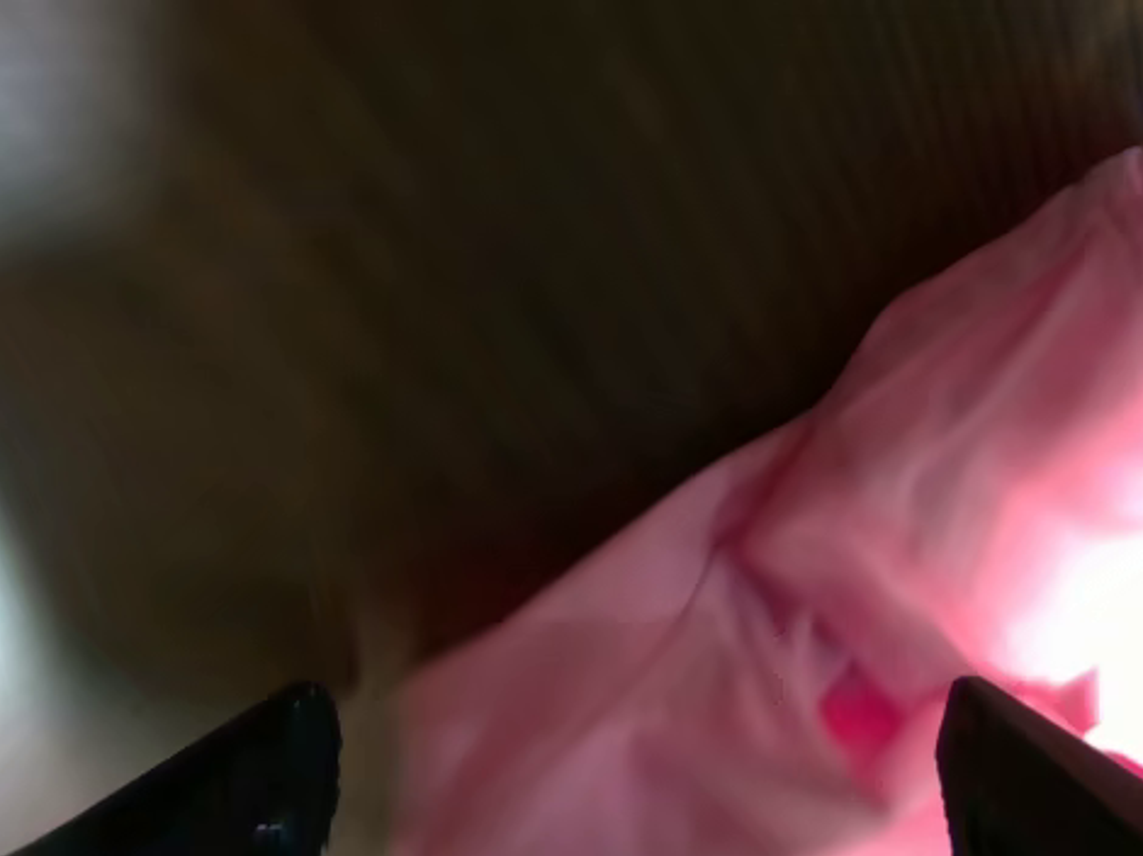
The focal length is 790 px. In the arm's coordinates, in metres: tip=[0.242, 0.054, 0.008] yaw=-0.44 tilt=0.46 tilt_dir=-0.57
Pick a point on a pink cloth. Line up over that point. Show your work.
Pink cloth: pixel (1003, 521)
Spot straight below the gripper: (571, 642)
Gap right in the image: about 0.062 m
Gap up in the image: about 0.010 m
Image right, in the arm's axes = (cos(yaw), sin(yaw)) = (cos(-0.44), sin(-0.44)) = (0.905, -0.426)
Image up, in the arm's axes = (-sin(yaw), cos(yaw)) = (0.426, 0.905)
Move = gap right * image right + gap up * image up = 0.062 * (0.905, -0.426) + 0.010 * (0.426, 0.905) = (0.060, -0.017) m
Goal = tip + move = (0.242, 0.054) + (0.060, -0.017) = (0.302, 0.037) m
Length of the move = sqrt(0.060^2 + (-0.017)^2) = 0.062 m
Lined up before the move (within 0.02 m)? 0.062 >= 0.02, so no
